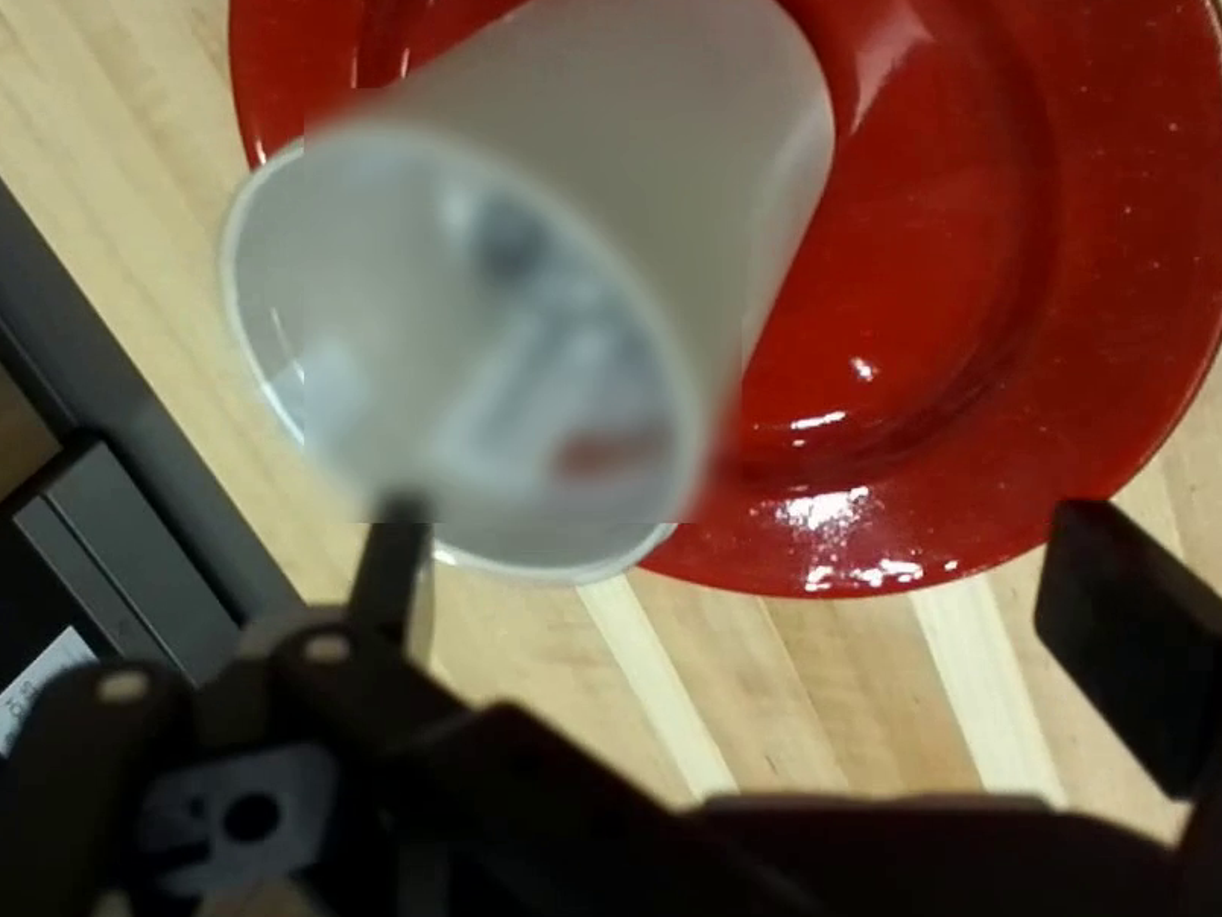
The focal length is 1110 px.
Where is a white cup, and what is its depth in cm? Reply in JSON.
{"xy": [602, 215], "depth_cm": 17.3}
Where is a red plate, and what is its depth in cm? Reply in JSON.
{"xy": [1008, 295], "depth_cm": 26.6}
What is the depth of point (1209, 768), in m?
0.091
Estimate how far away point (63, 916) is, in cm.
7.9
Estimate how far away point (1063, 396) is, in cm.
26.2
